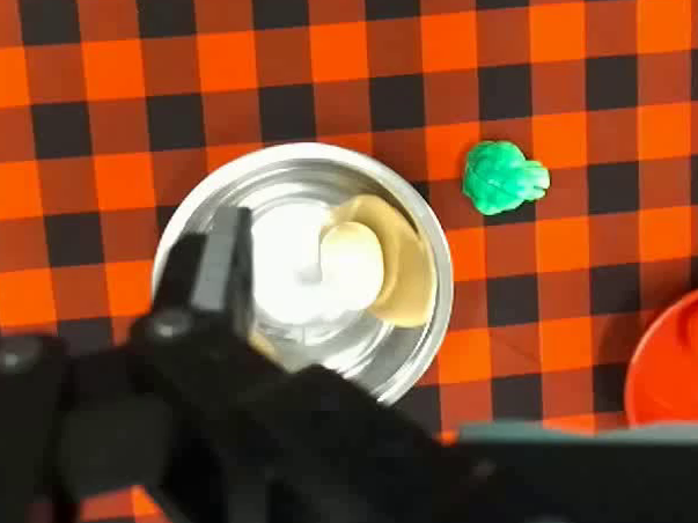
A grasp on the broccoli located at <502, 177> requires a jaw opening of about 6.2 centimeters.
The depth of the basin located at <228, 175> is 56.8 centimeters.
